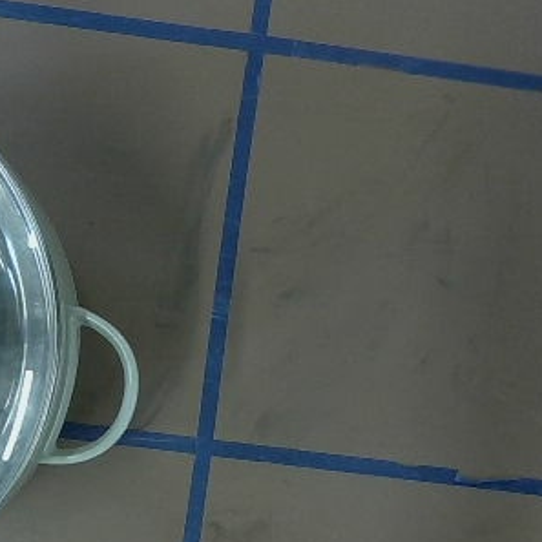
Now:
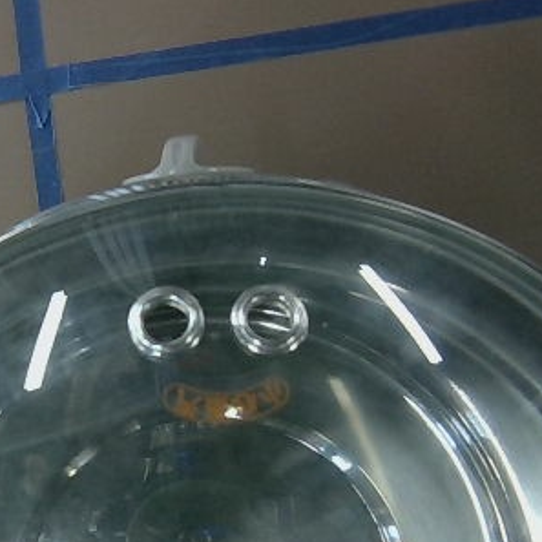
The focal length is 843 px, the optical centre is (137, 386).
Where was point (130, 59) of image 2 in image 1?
out of view
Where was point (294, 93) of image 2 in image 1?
[5, 43]
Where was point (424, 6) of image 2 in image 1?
[103, 12]
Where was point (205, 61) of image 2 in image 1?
out of view
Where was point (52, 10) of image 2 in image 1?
out of view
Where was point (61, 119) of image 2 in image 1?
out of view
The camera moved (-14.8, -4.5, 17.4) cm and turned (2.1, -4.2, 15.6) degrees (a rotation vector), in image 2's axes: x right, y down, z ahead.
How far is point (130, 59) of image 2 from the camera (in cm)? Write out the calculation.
In image 1: out of view, so can't triangulate
Depth ≈ 32.5 cm
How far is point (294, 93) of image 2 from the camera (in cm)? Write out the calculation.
In image 1: (5, 43)
Lens distortion: small
Corrected for the turn = (5, 43) rotated by (-2.1, 4.2, -15.6) degrees = (-12, 121)
Disparity in x = -12 − 294 = -306 px
Pixels from centre = -12 − 137 = -149 px
Depth = (focal length × move right − pixels from centre × move ahead) / disparity = (843 × (-14.8) − (-149) × 17.4) / (-306) = (-12476.4 − (-2592.6)) / (-306) = -9883.8 / (-306) = 32.3 cm
